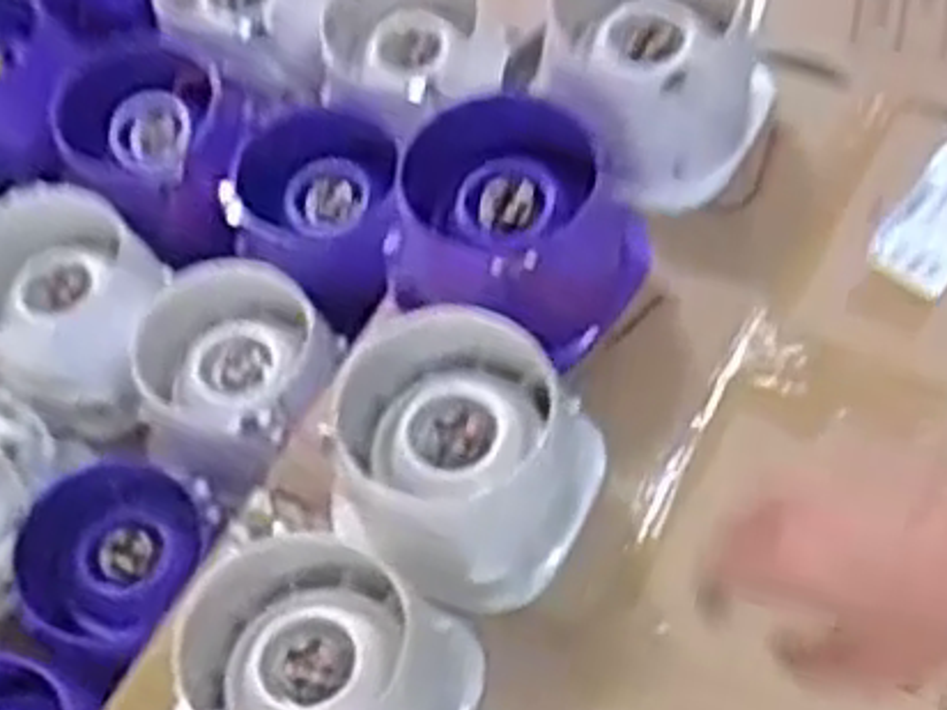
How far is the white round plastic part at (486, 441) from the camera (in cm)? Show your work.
Edge pixels: (469, 306), (469, 614)
True span ≈ 16.8 cm
Span in the image = 614 − 306 = 308 px
Focal length ≈ 1380 px
Depth = focal length × true span ÷ span in the image = 1380 × 16.8 ÷ 308 = 75.3 cm
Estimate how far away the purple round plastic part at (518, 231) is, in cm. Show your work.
Edge pixels: (397, 174), (647, 273)
True span ≈ 15.9 cm
Span in the image = √((647 − 397)² + (273 − 174)²) = 269 px
Depth = focal length × true span ÷ span in the image = 1380 × 15.9 ÷ 269 = 81.6 cm
